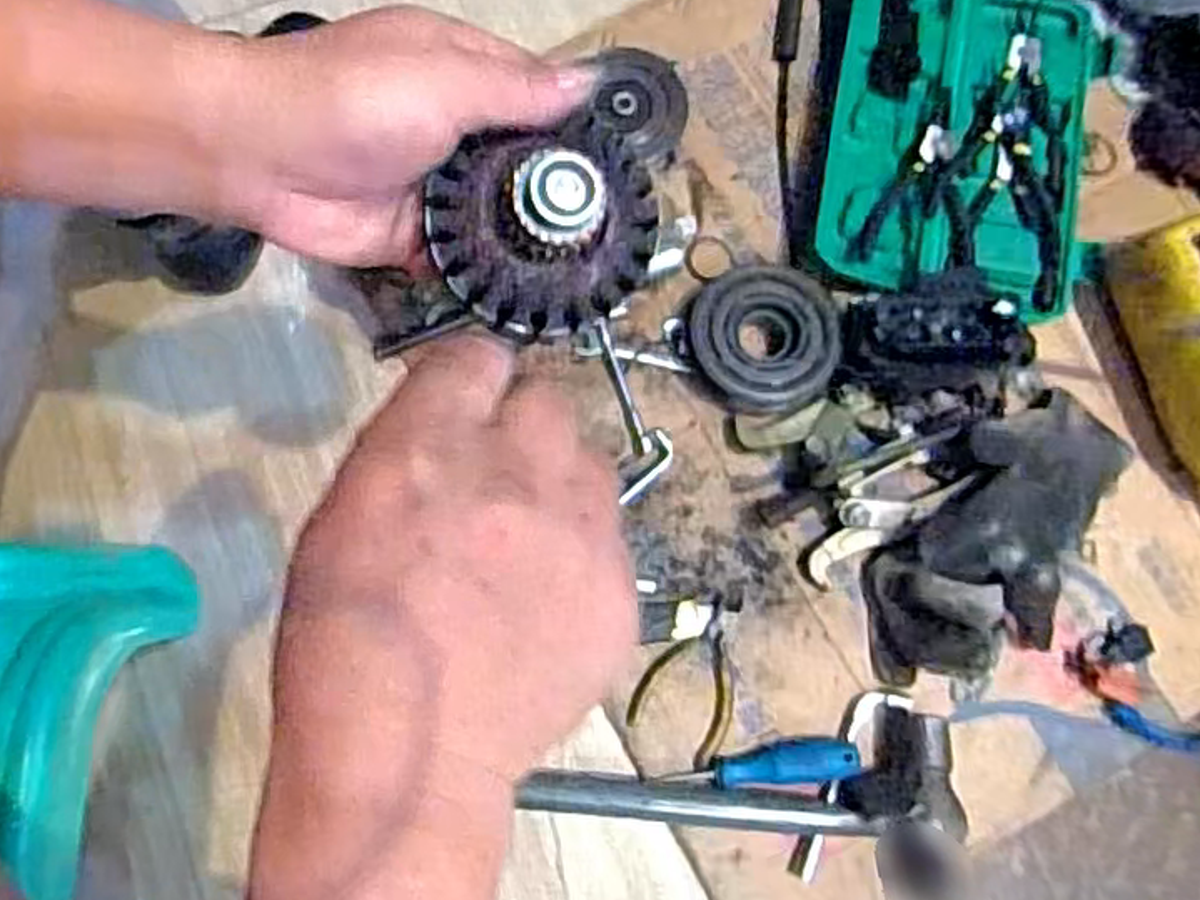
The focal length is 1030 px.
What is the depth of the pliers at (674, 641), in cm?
74.0
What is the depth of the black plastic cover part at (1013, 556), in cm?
74.2
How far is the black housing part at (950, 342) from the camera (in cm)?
75.6
